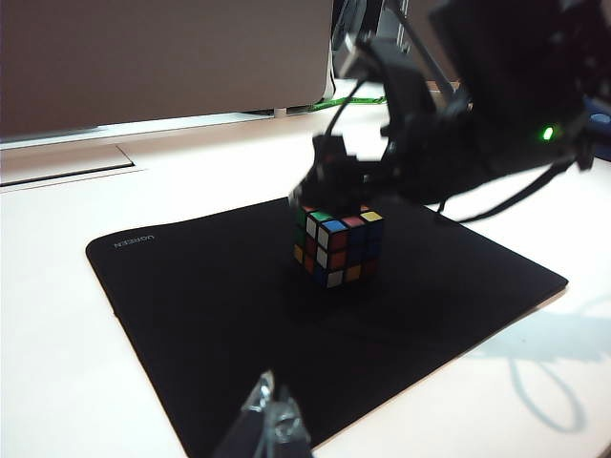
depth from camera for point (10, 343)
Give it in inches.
Roughly 11.8 inches.
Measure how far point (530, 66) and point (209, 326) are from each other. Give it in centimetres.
Roughly 26.3 centimetres.
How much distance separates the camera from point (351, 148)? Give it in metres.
Roughly 0.715 metres.
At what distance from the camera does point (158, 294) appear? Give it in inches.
Roughly 13.8 inches.
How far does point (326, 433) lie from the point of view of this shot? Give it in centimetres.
Roughly 25.4 centimetres.
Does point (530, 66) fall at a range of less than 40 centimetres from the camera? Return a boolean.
True
